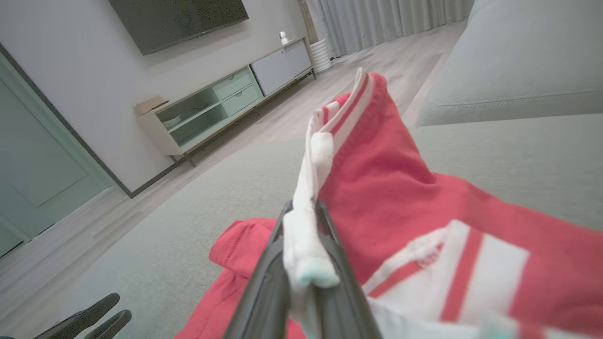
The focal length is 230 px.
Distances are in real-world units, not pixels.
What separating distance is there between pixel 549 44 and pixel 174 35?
234.6cm

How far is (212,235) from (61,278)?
173.3cm

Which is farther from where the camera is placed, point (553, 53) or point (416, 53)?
point (416, 53)

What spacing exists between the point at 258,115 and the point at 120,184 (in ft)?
4.606

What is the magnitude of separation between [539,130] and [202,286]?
36.2 cm

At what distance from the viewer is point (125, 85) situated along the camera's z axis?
177.5 cm

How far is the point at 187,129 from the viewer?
200.6 centimetres

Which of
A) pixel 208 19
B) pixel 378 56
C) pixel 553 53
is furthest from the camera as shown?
pixel 378 56

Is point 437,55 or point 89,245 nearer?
point 89,245

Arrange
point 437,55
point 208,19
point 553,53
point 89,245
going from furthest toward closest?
point 208,19 > point 437,55 > point 89,245 > point 553,53

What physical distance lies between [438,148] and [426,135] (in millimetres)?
42

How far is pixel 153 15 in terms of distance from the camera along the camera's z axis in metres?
1.755

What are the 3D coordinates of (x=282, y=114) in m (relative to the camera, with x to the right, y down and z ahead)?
(-0.180, -0.693, 2.169)

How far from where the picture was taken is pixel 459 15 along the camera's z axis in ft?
8.359

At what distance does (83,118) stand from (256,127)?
4.207 feet

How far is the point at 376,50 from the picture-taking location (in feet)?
9.760

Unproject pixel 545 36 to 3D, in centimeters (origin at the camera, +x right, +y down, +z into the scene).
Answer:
(46.6, -29.1, 41.4)

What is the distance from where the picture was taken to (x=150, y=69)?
1.876 m

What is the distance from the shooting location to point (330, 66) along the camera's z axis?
10.420 feet

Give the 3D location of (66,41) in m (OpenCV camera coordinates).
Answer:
(-1.620, -1.010, 1.494)

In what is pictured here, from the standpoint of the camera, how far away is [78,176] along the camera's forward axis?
228.3cm

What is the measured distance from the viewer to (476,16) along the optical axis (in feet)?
2.770

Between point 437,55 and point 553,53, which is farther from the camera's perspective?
point 437,55
